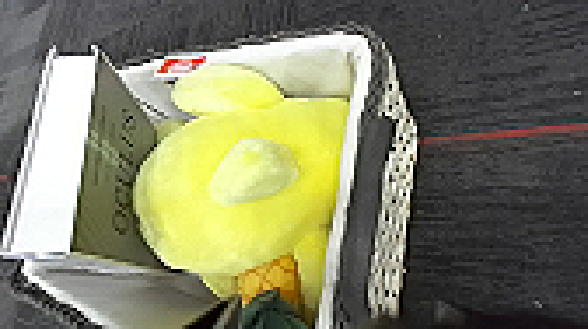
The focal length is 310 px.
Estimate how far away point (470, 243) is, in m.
0.300
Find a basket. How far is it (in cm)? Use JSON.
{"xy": [316, 47], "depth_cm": 24.6}
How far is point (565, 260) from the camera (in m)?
0.264
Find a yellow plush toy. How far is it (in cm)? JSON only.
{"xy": [236, 180], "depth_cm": 20.9}
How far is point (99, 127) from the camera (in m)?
0.245
